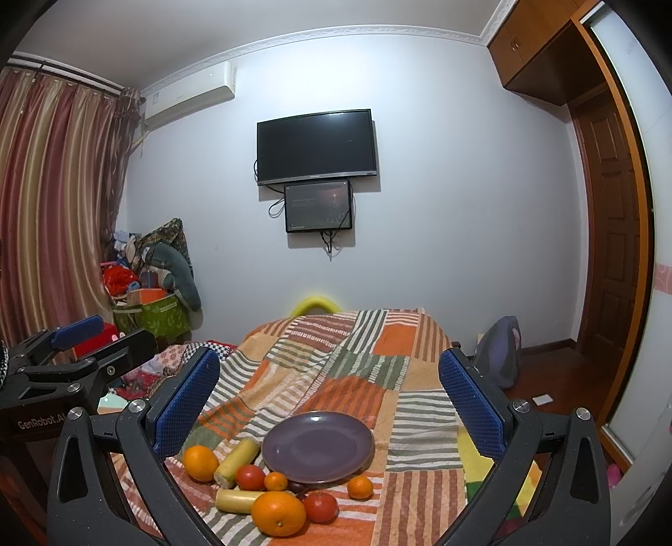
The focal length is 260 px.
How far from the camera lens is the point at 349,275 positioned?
5.159 feet

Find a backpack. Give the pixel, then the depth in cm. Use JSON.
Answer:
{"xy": [499, 353], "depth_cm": 124.0}

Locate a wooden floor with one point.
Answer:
(546, 378)

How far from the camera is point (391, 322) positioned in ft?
2.839

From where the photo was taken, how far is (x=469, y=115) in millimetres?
1277

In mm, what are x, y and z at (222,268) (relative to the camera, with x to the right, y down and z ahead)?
(-718, -69, 1672)

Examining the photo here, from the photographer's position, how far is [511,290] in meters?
1.439

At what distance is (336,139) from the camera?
137.4 centimetres

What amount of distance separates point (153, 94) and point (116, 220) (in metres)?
1.132

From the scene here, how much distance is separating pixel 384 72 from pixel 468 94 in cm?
59.3

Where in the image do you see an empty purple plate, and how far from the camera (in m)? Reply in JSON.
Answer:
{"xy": [317, 446], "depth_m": 0.387}

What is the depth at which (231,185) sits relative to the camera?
157.1 centimetres

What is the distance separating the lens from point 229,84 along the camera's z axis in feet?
4.425

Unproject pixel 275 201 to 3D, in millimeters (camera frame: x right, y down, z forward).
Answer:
(-328, -478, 1554)

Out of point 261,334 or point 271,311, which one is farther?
point 271,311

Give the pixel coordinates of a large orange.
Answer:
[279, 513]

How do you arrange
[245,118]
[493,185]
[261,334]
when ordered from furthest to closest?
[245,118] → [493,185] → [261,334]

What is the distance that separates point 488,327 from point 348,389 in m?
1.402

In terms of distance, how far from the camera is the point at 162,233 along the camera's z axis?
5.102 ft

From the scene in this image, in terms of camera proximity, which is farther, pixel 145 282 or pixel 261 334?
pixel 145 282

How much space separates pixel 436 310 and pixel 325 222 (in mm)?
874
